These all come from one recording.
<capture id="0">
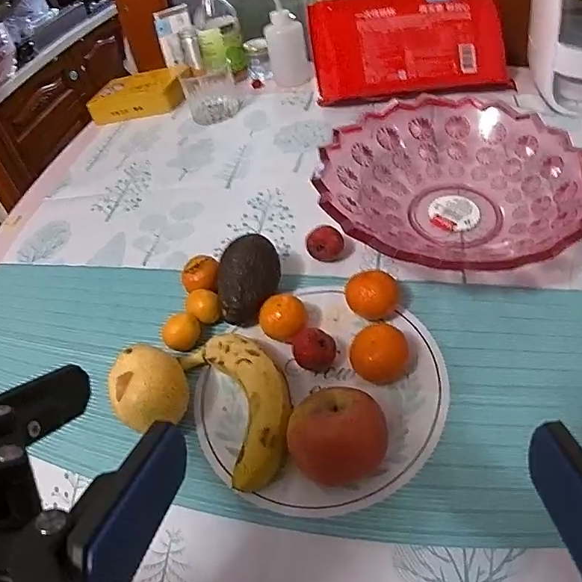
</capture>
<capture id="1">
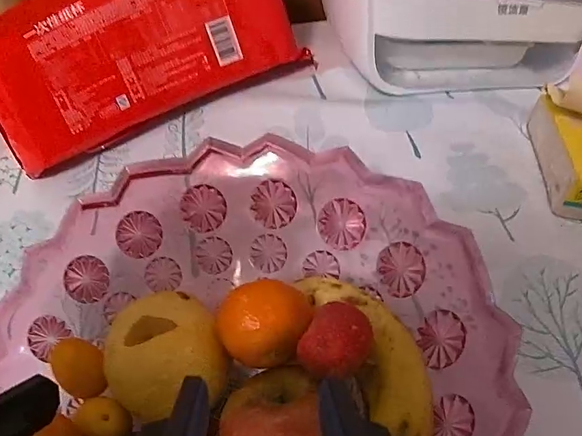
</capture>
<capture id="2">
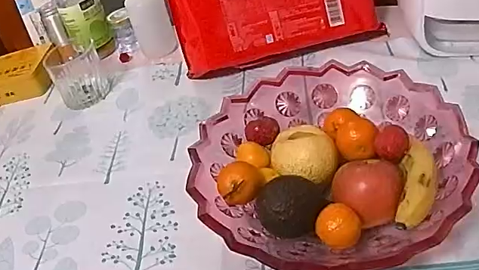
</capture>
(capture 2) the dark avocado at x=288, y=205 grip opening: 5.5 centimetres
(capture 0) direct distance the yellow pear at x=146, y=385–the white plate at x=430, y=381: 21.8 centimetres
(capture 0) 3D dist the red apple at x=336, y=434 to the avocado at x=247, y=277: 16.5 centimetres
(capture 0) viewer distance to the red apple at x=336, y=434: 27.7 centimetres
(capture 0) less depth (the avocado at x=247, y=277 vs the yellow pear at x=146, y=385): the yellow pear
